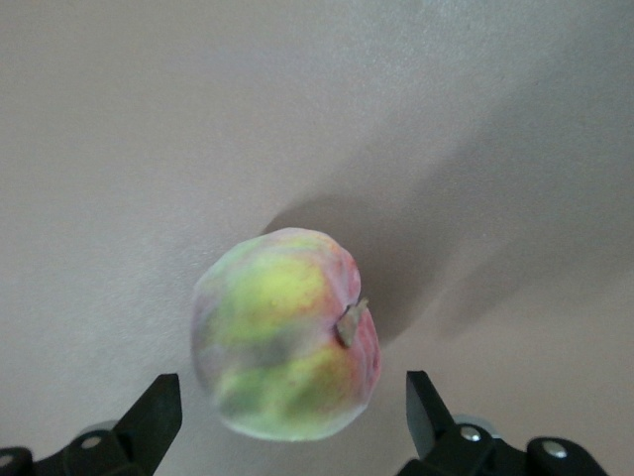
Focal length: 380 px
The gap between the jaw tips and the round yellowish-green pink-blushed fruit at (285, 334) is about 6.4 centimetres.
